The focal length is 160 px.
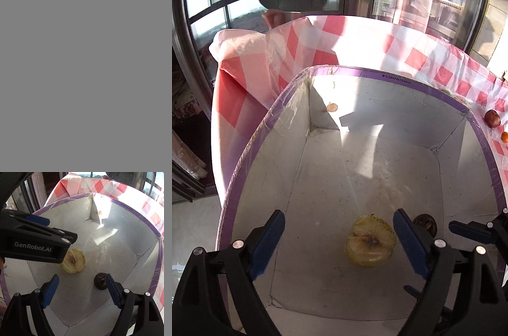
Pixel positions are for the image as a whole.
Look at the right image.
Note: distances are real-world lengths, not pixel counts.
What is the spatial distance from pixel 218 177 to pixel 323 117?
18.6 centimetres

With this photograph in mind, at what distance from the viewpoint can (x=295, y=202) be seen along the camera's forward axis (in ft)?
0.69

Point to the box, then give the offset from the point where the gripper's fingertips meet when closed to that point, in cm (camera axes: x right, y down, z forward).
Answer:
(392,78), offset (7.0, -15.6, 5.0)

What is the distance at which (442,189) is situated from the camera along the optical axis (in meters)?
0.23

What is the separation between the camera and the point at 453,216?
0.19 metres

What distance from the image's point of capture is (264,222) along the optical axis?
14.7 centimetres

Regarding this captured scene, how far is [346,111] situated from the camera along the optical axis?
0.786 ft

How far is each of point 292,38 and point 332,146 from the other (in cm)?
21.6

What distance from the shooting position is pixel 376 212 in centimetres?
21.2

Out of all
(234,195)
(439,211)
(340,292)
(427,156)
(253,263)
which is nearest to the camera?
(253,263)

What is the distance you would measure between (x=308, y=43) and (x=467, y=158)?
369mm

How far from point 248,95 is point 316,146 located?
5.60 inches

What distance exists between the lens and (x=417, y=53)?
30.7 centimetres

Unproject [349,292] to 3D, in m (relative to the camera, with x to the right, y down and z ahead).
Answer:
(0.012, 0.159, 0.158)

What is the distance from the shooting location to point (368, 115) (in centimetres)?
23.9

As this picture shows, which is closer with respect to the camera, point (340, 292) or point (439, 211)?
point (340, 292)

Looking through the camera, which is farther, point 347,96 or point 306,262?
point 347,96

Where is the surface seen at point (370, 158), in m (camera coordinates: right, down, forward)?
(0.049, -0.016, 0.251)

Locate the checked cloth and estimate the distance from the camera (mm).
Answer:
[430,57], 307 mm
